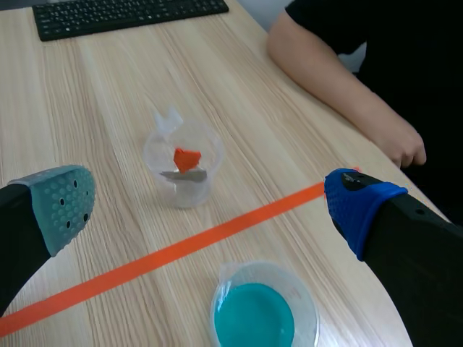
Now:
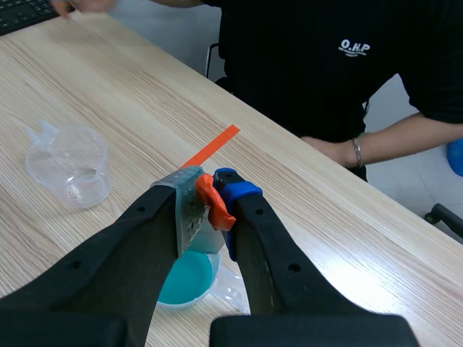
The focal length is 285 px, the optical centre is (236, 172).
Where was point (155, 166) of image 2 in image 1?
[261, 187]
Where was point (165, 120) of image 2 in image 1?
[284, 140]
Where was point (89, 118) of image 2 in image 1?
[210, 116]
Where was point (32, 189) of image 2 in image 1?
[139, 169]
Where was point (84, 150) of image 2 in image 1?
[198, 147]
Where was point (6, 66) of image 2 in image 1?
[156, 50]
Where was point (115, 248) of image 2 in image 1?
on the gripper
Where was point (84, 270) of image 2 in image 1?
on the gripper
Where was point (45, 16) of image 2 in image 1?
[200, 13]
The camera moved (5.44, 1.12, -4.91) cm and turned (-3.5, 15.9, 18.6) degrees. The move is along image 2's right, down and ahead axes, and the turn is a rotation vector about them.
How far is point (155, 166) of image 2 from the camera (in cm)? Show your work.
Match in image 1: (261, 187)
Lens distortion: small
Without the rotation = (261, 187) rotated by (3.5, -15.9, -18.6) degrees = (183, 174)
Disparity in x = 183 - 155 = 28 px
Pixels from centre = 183 - 236 = -53 px
Depth = (focal length × move right - pixels from centre × move ahead) / disparity = (285 × 5.44 - (-53) × (-4.91)) / 28 = (1550.4 - 260.23) / 28 = 1290.17 / 28 = 46.1 cm
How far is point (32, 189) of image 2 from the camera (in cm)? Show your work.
Match in image 1: (139, 169)
Lens distortion: small
Without the rotation = (139, 169) rotated by (3.5, -15.9, -18.6) degrees = (42, 200)
Disparity in y = 200 - 189 = 11 px
Pixels from centre = 200 - 172 = 28 px
Depth = (focal length × move down - pixels from centre × move ahead) / disparity = (285 × 1.12 - 28 × (-4.91)) / 11 = (319.2 - (-137.48)) / 11 = 456.68 / 11 = 41.5 cm
